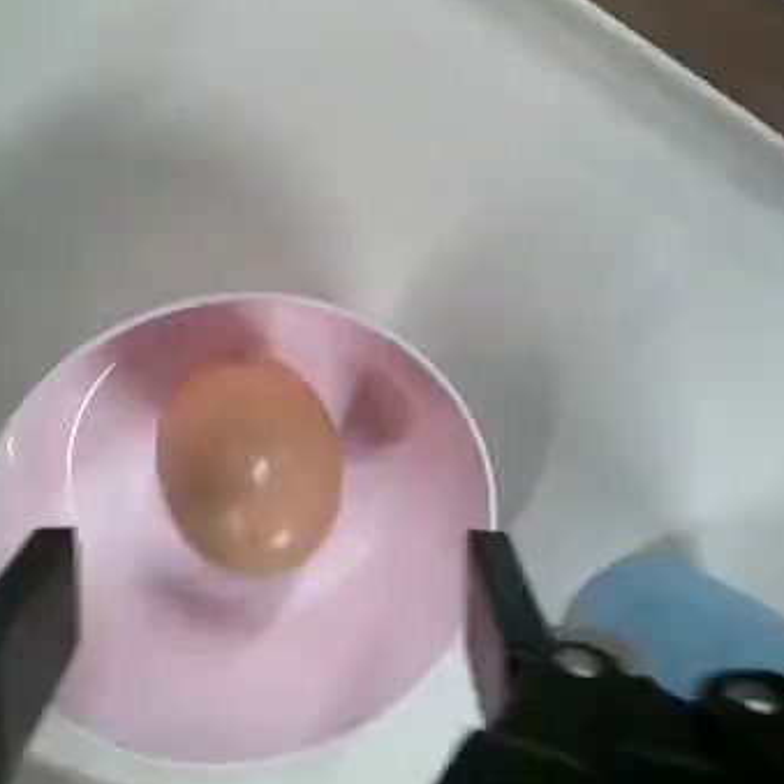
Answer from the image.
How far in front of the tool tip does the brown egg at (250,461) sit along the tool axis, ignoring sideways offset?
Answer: 1.6 inches in the pointing direction.
